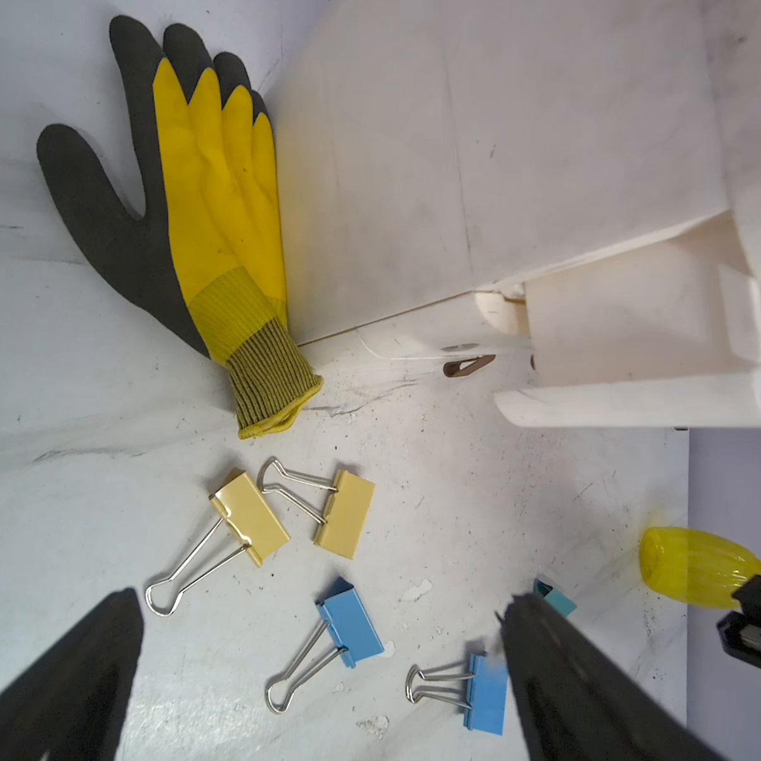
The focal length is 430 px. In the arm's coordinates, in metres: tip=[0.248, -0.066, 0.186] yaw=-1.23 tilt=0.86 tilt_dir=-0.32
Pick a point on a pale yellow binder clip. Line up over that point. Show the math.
Pale yellow binder clip: at (240, 503)
Spot straight below the gripper: (146, 519)
Error right in the picture ~ 0.048 m
Error up in the picture ~ 0.006 m
Picture right, in the arm's axes = (cos(yaw), sin(yaw)) = (cos(-1.23), sin(-1.23)) = (0.334, -0.942)
Picture up, in the arm's axes = (-sin(yaw), cos(yaw)) = (0.942, 0.334)
Move = error right * picture right + error up * picture up = 0.048 * (0.334, -0.942) + 0.006 * (0.942, 0.334) = (0.022, -0.043) m
Goal = tip + move = (0.248, -0.066) + (0.022, -0.043) = (0.270, -0.109) m
Length of the move = sqrt(0.022**2 + (-0.043)**2) = 0.048 m
Already lined up (within 0.02 m)? 0.048 >= 0.02, so no
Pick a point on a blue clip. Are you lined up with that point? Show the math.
Blue clip: at (345, 619)
Spot straight below the gripper: (146, 519)
Error right in the picture ~ 0.131 m
Error up in the picture ~ -0.072 m
Picture right, in the arm's axes = (cos(yaw), sin(yaw)) = (cos(-1.23), sin(-1.23)) = (0.334, -0.942)
Picture up, in the arm's axes = (-sin(yaw), cos(yaw)) = (0.942, 0.334)
Move = error right * picture right + error up * picture up = 0.131 * (0.334, -0.942) + (-0.072) * (0.942, 0.334) = (-0.024, -0.147) m
Goal = tip + move = (0.248, -0.066) + (-0.024, -0.147) = (0.224, -0.213) m
Length of the move = sqrt((-0.024)**2 + (-0.147)**2) = 0.149 m
Lined up (within 0.02 m)? 0.149 >= 0.02, so no
